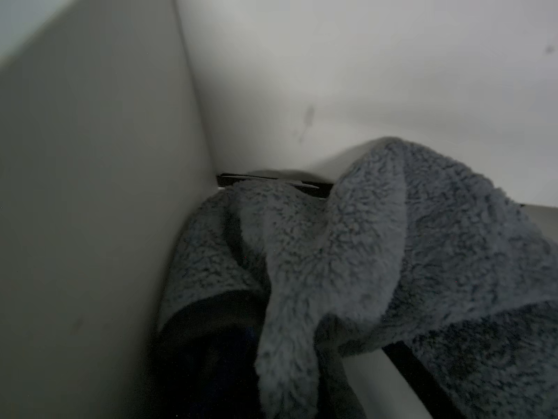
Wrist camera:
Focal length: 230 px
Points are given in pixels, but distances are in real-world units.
[INFO] distance the spot at (324,44) to the spot at (322,67): 0.5 centimetres
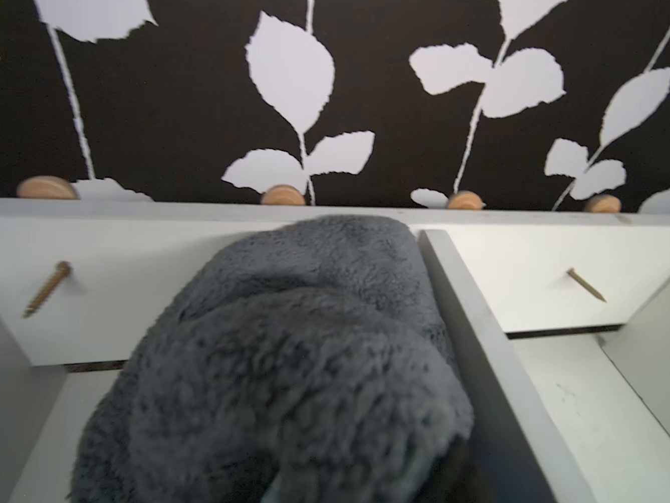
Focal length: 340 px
[INFO] distance the spot at (648,382) to the spot at (455,40): 31.0 centimetres
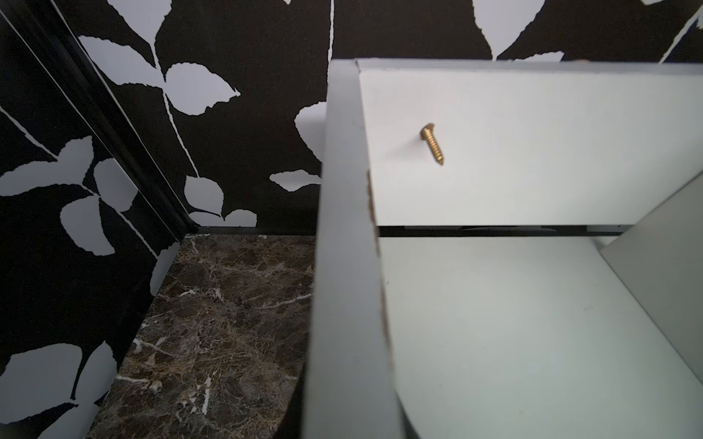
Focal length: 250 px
[INFO] distance the spot at (488,327) to the spot at (181,234): 54.9 centimetres
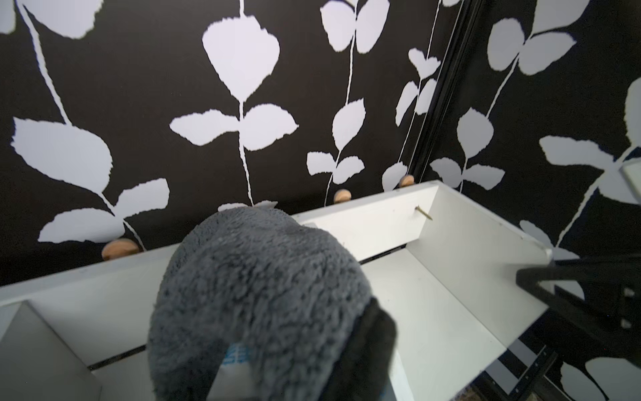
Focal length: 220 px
[INFO] distance the spot at (103,52) to the spot at (433,156): 67.4 centimetres
